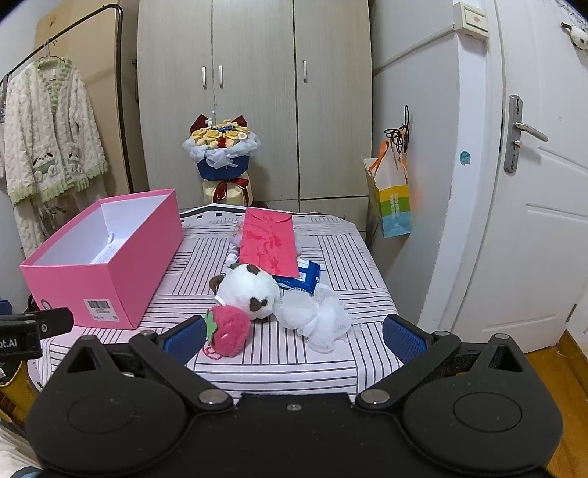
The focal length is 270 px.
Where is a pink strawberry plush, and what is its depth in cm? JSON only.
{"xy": [230, 331], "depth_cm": 29.5}
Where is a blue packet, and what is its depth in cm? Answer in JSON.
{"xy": [305, 278], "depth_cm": 41.3}
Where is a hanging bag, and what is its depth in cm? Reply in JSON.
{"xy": [391, 199], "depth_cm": 82.7}
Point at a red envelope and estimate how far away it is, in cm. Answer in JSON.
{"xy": [268, 245], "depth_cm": 44.1}
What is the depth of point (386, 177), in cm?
83.9
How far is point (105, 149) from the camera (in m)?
1.100
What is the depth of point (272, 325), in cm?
35.1
